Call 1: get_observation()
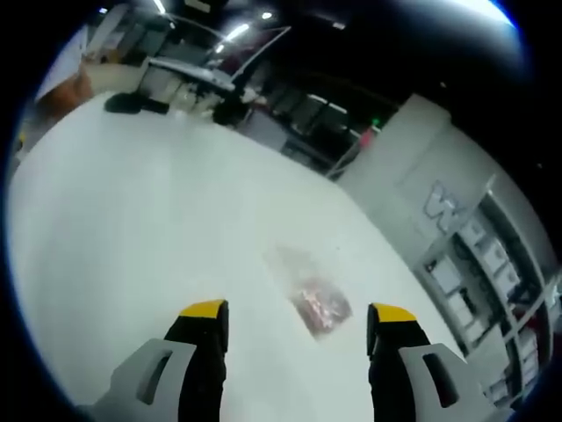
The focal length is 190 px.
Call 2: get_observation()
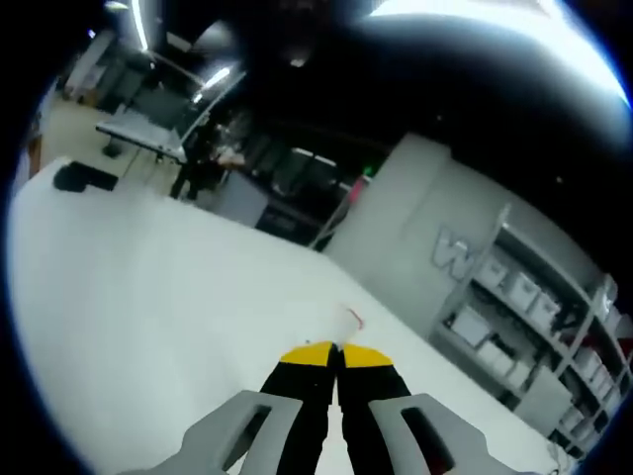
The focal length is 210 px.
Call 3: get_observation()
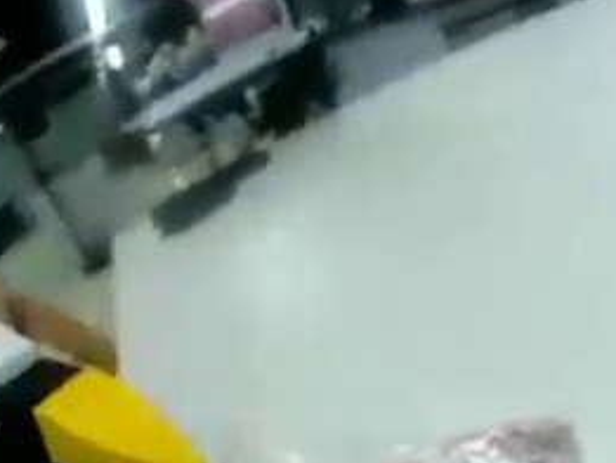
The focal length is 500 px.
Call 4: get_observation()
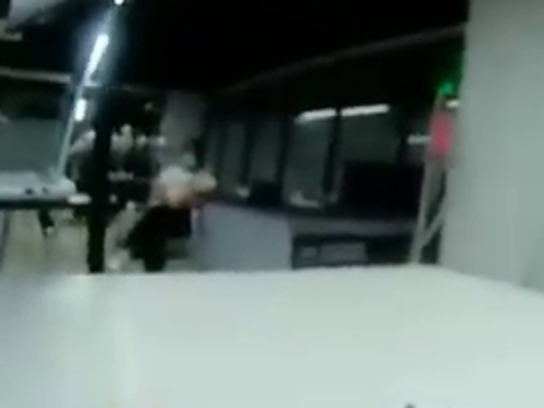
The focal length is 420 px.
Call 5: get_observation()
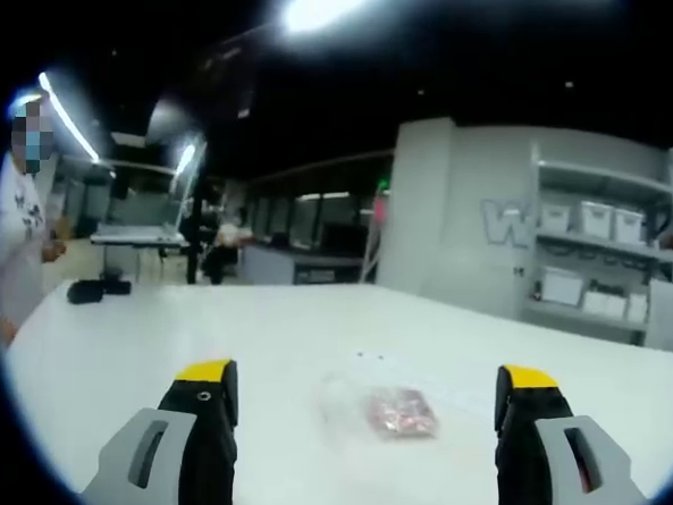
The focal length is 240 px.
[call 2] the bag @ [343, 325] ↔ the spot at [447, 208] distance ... 96.2 inches.
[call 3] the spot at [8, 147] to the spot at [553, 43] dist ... 144.6 inches.
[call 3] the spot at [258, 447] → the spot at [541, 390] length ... 4.8 inches.
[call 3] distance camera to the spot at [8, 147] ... 127.4 inches.
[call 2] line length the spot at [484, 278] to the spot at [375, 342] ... 69.3 inches.
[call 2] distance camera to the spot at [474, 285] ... 76.5 inches.
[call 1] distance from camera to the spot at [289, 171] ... 24.0 inches.
